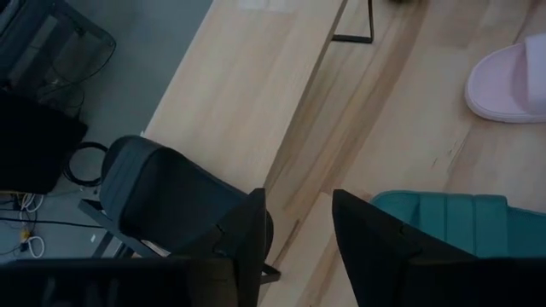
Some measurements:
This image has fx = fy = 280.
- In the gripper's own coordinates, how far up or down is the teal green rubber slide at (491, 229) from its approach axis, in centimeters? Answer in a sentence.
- Shift 9.6 cm down.
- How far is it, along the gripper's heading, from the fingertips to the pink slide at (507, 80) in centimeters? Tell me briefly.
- 24.3 cm.
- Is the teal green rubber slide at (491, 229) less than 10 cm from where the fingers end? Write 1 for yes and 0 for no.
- 0
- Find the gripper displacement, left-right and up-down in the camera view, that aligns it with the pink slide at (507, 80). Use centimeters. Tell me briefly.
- 26.7 cm to the right and 2.9 cm up.
